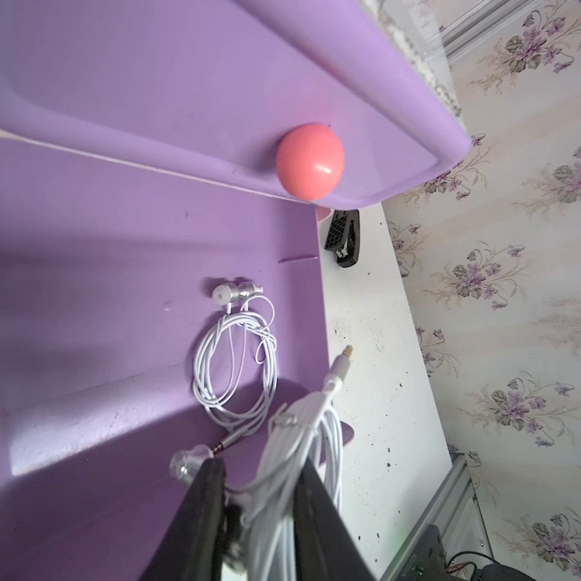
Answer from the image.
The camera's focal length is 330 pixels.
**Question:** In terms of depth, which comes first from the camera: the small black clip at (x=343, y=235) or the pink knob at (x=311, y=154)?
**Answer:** The pink knob

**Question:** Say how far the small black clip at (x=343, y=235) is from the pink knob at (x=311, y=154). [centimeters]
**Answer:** Roughly 39.1cm

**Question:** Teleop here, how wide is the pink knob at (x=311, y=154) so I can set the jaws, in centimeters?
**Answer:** Roughly 2.2cm

